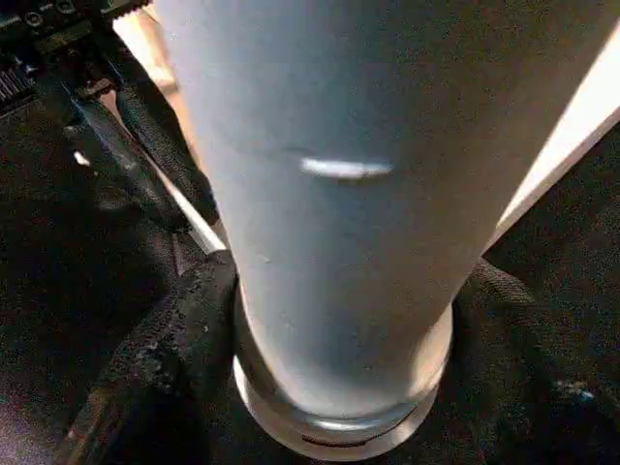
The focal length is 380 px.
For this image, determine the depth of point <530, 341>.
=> 2.8in
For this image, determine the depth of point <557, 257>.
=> 6.7in
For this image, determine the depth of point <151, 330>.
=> 3.0in
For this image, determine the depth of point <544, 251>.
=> 6.7in
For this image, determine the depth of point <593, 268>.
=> 6.5in
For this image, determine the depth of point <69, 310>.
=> 6.0in
